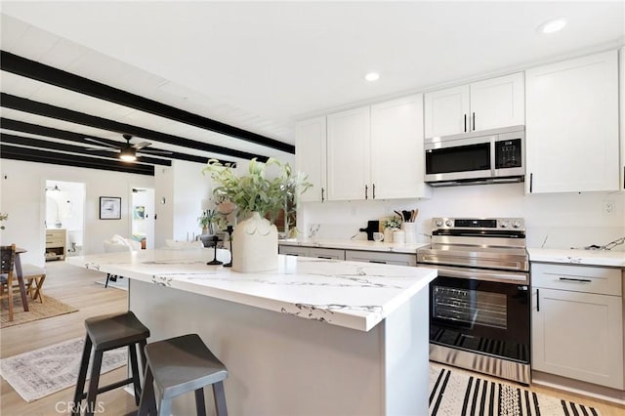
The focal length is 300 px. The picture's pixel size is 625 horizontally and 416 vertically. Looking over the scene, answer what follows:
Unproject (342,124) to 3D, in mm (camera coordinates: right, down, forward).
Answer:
(334, -936, 3381)

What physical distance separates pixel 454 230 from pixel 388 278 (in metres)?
1.92

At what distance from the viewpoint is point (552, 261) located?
6.84ft

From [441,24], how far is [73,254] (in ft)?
36.2

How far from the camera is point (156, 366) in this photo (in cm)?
117

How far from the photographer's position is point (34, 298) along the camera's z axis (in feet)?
14.1

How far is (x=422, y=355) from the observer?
1422mm

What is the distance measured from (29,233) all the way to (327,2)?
8514 millimetres

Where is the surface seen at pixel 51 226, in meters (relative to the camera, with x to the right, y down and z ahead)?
(-7.97, 0.55, 9.20)

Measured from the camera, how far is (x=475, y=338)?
2.32m

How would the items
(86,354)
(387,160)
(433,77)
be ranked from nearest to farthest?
(86,354), (433,77), (387,160)

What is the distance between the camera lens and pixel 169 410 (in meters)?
1.10

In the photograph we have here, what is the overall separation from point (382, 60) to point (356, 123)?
0.96 meters

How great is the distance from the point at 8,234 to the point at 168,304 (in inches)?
297

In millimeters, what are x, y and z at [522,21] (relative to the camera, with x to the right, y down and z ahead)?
(1313, -1160, 1881)

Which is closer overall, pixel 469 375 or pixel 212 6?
pixel 212 6

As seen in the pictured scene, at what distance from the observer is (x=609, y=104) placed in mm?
2158

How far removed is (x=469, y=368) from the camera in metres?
2.34

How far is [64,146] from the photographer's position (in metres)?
5.80

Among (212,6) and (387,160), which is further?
(387,160)

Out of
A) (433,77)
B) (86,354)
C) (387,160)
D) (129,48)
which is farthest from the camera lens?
(387,160)

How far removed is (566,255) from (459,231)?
86 centimetres

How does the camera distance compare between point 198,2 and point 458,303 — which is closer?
point 198,2
